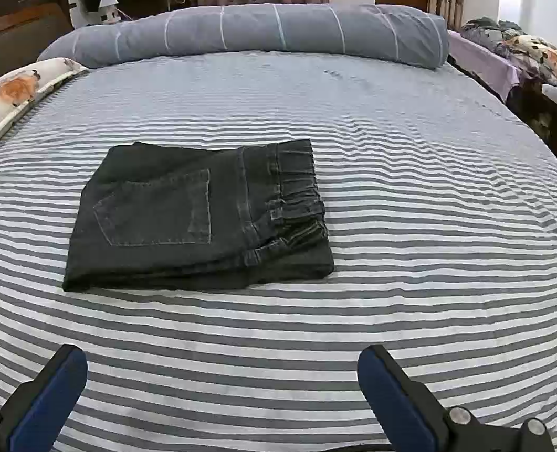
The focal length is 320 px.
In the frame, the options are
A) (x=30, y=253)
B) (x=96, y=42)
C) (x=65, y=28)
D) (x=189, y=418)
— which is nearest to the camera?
(x=189, y=418)

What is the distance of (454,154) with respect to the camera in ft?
1.78

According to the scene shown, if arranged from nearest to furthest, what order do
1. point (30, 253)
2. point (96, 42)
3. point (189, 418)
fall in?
point (189, 418), point (30, 253), point (96, 42)

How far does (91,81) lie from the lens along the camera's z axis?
0.81 metres

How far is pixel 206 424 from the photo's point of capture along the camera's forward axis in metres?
0.22

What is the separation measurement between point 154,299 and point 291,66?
30.95 inches

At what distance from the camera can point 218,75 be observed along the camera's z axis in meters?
0.77

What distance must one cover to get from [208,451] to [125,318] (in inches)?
5.82

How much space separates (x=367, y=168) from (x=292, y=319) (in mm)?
277

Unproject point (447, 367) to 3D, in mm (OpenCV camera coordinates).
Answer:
(167, 128, 258)

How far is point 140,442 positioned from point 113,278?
0.16 metres

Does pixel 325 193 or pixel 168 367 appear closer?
pixel 168 367

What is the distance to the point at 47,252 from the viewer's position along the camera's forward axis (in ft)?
1.06

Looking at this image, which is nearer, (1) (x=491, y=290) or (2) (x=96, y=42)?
(1) (x=491, y=290)

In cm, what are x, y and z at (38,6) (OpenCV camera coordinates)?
(-118.3, -123.7, 105.6)

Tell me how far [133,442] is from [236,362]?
115 mm

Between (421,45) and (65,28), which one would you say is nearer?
(421,45)

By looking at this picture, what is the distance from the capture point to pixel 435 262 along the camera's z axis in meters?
0.35

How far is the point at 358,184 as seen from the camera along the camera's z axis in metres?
0.44

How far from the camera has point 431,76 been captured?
3.100ft

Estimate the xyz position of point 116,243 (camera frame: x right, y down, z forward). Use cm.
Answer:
(-16.9, 1.7, 30.9)

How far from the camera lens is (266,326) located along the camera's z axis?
0.28 m

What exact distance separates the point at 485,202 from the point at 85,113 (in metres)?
0.82
